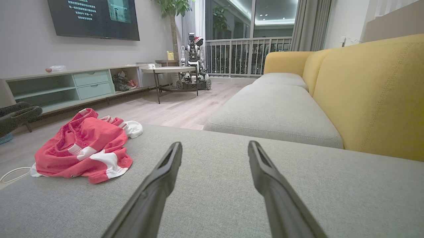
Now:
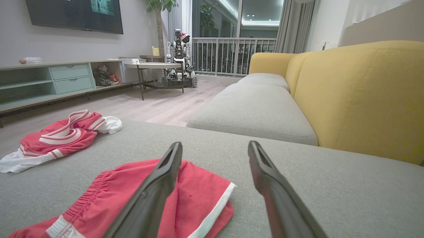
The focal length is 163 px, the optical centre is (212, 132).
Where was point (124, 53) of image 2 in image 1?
[140, 59]
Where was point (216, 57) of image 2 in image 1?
[230, 59]
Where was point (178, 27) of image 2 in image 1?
[192, 31]
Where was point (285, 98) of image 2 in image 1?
[305, 98]
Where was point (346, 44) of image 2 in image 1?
[369, 39]
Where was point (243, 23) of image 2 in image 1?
[256, 23]
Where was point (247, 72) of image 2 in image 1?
[261, 73]
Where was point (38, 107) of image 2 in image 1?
[62, 112]
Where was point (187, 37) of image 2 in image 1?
[201, 40]
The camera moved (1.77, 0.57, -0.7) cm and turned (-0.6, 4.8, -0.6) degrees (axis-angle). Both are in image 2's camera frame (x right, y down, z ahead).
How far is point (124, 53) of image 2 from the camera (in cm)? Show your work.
Match in image 1: (140, 59)
Lens distortion: small
Without the rotation = (140, 59) rotated by (0.6, -4.8, 0.6) degrees = (123, 53)
Shift in x = 123 - 124 = -1 px, too small to triangulate
Depth by eye ≈ 282.9 cm
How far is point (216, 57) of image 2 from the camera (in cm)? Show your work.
Match in image 1: (230, 59)
Lens distortion: small
Without the rotation = (230, 59) rotated by (0.6, -4.8, 0.6) degrees = (217, 58)
Shift in x = 217 - 216 = 1 px, too small to triangulate
Depth by eye ≈ 405.8 cm
